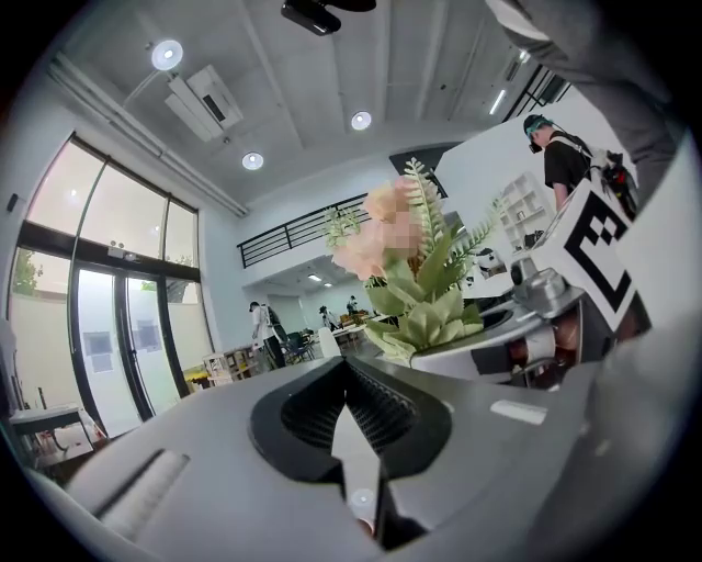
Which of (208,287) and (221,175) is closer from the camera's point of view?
(208,287)

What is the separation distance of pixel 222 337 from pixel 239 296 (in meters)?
1.17

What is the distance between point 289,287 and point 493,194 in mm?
6489

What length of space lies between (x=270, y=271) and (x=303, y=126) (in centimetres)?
411.4

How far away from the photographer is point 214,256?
125.90 inches

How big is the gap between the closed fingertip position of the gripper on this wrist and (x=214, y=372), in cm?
263.6

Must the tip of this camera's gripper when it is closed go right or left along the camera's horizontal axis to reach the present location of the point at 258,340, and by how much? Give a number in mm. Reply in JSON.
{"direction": "left", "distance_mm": 2180}

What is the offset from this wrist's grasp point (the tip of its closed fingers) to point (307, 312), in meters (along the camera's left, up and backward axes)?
(1.688, -1.374, -6.701)

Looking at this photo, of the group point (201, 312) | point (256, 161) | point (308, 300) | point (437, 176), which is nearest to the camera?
point (201, 312)

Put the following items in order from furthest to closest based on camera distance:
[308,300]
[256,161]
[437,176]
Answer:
[308,300] → [437,176] → [256,161]

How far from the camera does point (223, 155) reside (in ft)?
10.05

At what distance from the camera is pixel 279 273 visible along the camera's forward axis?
401.5 centimetres

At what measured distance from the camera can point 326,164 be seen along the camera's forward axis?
4214 mm

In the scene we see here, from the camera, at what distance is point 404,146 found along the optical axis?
4068 millimetres

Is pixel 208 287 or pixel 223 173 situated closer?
pixel 208 287

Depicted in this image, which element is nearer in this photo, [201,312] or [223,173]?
[201,312]

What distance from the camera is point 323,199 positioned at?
419.6cm

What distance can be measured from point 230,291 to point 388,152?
5699mm

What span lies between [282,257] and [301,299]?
319.9 cm

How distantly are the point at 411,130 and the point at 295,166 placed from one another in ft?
12.85

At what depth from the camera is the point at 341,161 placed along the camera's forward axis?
4.18 meters

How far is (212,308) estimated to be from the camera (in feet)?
9.09

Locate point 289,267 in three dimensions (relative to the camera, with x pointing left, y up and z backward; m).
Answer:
(1.437, 0.279, -3.942)

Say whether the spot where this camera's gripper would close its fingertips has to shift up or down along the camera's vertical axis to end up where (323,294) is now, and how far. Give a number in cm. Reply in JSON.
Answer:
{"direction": "down", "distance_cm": 61.1}

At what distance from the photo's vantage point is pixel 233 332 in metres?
3.08

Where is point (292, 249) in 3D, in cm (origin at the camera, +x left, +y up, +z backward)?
(137.9, 72.5, -399.7)

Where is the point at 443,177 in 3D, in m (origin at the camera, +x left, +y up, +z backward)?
(-2.522, 2.659, -3.581)
